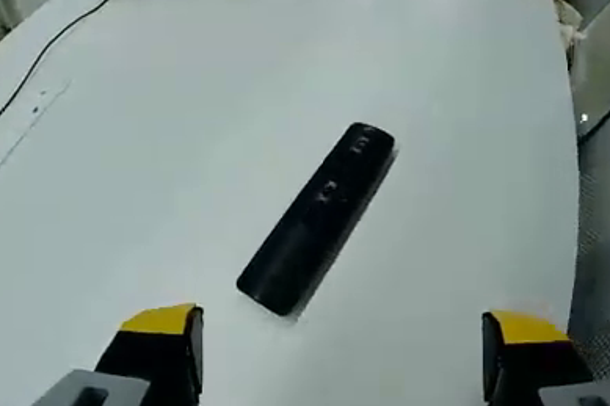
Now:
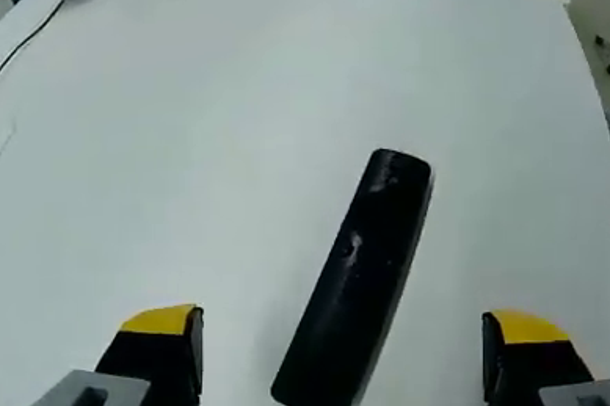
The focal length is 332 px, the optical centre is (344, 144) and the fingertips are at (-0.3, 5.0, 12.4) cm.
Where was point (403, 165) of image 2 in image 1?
[372, 135]
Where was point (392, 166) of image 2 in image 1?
[363, 135]
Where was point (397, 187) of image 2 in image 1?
[363, 149]
